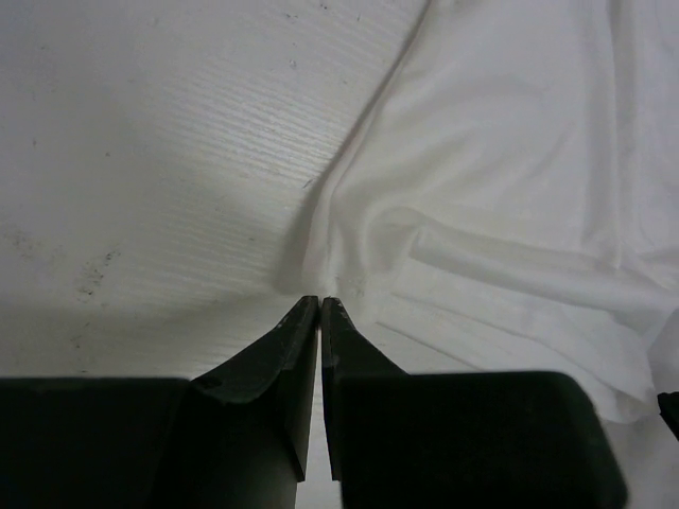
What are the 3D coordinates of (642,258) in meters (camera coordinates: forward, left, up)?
(0.294, -0.224, 0.002)

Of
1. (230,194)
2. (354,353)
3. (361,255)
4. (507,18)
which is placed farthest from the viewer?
(507,18)

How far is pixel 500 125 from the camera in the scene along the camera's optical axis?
212 millimetres

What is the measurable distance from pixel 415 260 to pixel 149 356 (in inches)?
4.85

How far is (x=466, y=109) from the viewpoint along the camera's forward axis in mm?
200

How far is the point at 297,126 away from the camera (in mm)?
162

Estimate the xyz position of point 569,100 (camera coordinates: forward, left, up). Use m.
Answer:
(0.234, -0.136, 0.092)

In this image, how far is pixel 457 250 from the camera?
8.15 inches

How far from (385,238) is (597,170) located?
166mm

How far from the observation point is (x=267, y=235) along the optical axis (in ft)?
0.54

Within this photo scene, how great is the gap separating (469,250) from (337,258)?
7.5 centimetres

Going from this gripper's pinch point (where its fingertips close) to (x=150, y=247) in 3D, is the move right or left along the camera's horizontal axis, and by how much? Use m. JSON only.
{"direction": "left", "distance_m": 0.059}

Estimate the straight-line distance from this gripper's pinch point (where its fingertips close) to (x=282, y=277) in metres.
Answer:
0.03

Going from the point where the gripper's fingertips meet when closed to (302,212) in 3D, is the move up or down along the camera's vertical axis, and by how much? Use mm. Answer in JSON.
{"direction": "up", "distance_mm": 36}

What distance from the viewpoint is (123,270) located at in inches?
5.56

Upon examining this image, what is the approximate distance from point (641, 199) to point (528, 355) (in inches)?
5.68

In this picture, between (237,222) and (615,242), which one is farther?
(615,242)

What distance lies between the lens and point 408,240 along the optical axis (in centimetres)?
19.3

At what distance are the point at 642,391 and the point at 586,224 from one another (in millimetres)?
158

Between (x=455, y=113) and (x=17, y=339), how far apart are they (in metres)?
0.20

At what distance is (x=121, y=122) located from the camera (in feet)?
0.44

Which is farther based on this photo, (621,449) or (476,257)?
(621,449)

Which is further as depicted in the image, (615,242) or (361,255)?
(615,242)

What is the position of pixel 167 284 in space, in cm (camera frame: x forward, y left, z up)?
(14.9, 5.9, -0.9)

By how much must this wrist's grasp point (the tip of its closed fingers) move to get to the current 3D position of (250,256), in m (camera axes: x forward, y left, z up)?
(0.012, 0.027, 0.018)

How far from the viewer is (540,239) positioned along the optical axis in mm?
241

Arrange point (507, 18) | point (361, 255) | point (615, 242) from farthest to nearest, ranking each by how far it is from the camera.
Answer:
point (615, 242) → point (507, 18) → point (361, 255)
